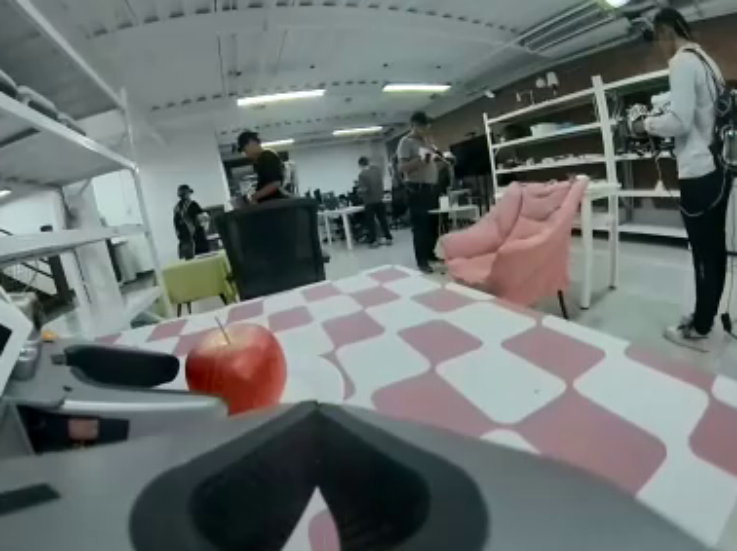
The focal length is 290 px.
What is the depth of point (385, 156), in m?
5.754
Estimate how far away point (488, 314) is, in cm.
34.4
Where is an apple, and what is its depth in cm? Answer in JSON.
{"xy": [232, 367], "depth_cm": 20.7}
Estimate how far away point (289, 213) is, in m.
1.489
